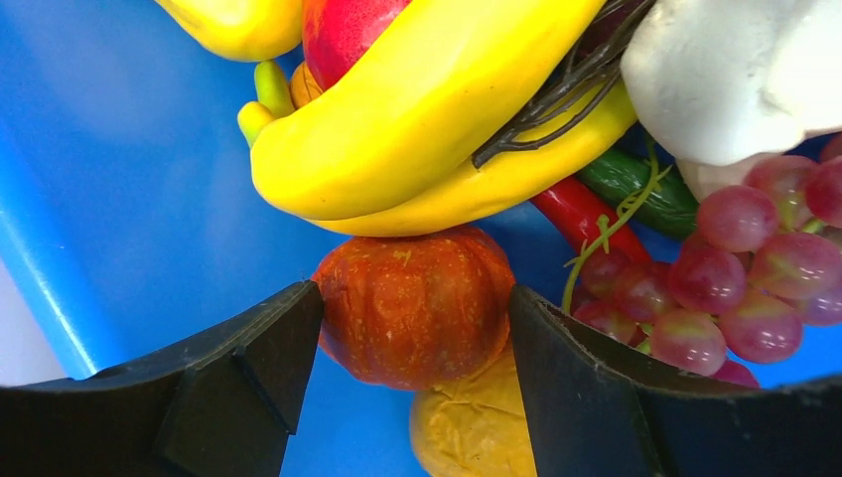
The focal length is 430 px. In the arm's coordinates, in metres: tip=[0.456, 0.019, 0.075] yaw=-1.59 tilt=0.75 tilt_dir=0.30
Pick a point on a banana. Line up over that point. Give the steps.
Banana: pixel (463, 57)
Where the gripper would land: (413, 291)
Offset right in the image ≈ 0.026 m
Offset up in the image ≈ 0.066 m
Image right, in the arm's axes = (cos(yaw), sin(yaw)) = (cos(-1.59), sin(-1.59)) = (-0.019, -1.000)
Image up, in the arm's axes = (-sin(yaw), cos(yaw)) = (1.000, -0.019)
Move = offset right * image right + offset up * image up = 0.026 * (-0.019, -1.000) + 0.066 * (1.000, -0.019) = (0.066, -0.027) m
Goal = tip + move = (0.456, 0.019) + (0.066, -0.027) = (0.522, -0.008) m
Length of the move = sqrt(0.066^2 + (-0.027)^2) = 0.071 m
Already lined up (within 0.02 m)? 0.071 >= 0.02, so no
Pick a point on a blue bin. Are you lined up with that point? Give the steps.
Blue bin: pixel (147, 245)
Where the gripper would land: (413, 291)
Offset right in the image ≈ -0.076 m
Offset up in the image ≈ 0.018 m
Image right, in the arm's axes = (cos(yaw), sin(yaw)) = (cos(-1.59), sin(-1.59)) = (-0.019, -1.000)
Image up, in the arm's axes = (-sin(yaw), cos(yaw)) = (1.000, -0.019)
Move = offset right * image right + offset up * image up = -0.076 * (-0.019, -1.000) + 0.018 * (1.000, -0.019) = (0.019, 0.076) m
Goal = tip + move = (0.456, 0.019) + (0.019, 0.076) = (0.475, 0.095) m
Length of the move = sqrt(0.019^2 + 0.076^2) = 0.078 m
Lined up (within 0.02 m)? 0.078 >= 0.02, so no
